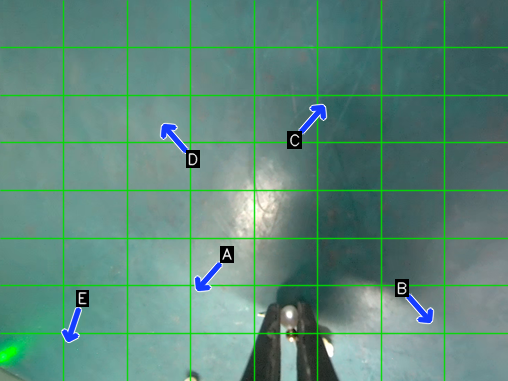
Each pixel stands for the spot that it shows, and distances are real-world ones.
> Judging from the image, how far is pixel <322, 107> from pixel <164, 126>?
Estimated: 5.7 cm.
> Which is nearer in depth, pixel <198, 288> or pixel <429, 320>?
That's pixel <429, 320>.
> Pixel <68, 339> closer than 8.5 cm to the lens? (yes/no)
no
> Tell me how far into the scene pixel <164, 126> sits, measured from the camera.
Depth: 8.8 cm.
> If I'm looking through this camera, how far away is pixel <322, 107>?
The depth is 6.9 cm.
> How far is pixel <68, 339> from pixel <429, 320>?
~19.1 cm
